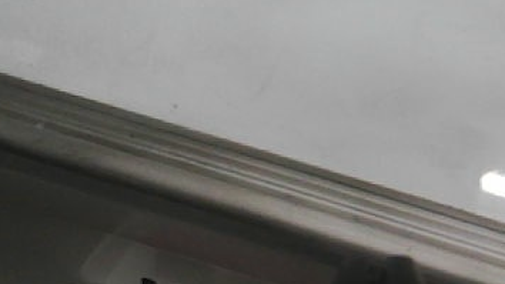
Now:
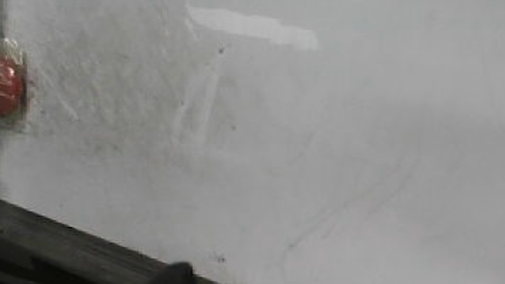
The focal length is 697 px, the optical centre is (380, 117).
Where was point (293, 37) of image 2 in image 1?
out of view
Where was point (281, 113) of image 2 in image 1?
out of view
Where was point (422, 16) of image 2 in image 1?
out of view
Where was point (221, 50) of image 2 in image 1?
out of view
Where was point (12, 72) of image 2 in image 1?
out of view
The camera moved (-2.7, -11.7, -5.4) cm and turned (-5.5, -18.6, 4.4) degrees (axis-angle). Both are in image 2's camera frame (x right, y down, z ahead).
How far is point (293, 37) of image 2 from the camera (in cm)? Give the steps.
Match in image 1: out of view, so can't triangulate
Depth by eye: about 28.6 cm
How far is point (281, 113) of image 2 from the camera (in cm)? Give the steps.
Match in image 1: out of view, so can't triangulate
Depth by eye: about 29.2 cm
